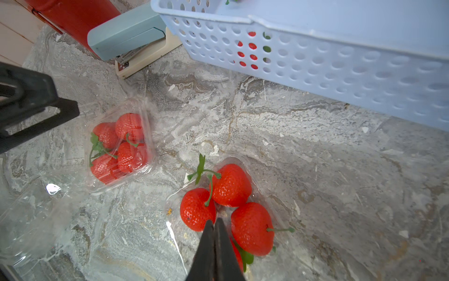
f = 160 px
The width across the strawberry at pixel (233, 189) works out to 3.8 centimeters.
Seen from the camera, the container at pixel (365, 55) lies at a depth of 11.0 centimeters.
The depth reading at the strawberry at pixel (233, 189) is 15.1 centimeters.
